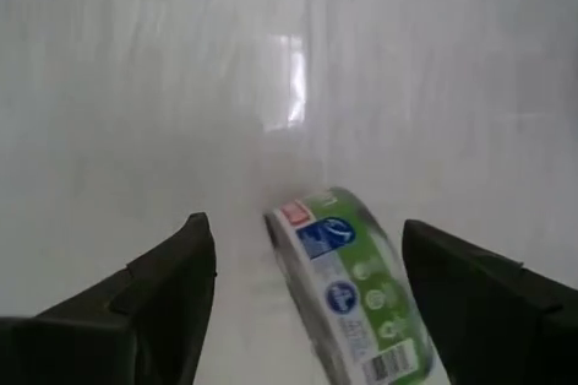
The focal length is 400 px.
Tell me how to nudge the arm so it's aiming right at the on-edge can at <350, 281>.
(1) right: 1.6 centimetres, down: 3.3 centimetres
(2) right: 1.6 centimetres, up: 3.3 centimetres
1
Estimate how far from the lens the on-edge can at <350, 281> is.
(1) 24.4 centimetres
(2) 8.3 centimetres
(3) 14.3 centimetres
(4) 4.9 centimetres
3
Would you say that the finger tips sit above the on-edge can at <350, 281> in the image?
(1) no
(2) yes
2
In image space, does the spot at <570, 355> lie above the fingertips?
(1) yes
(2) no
2
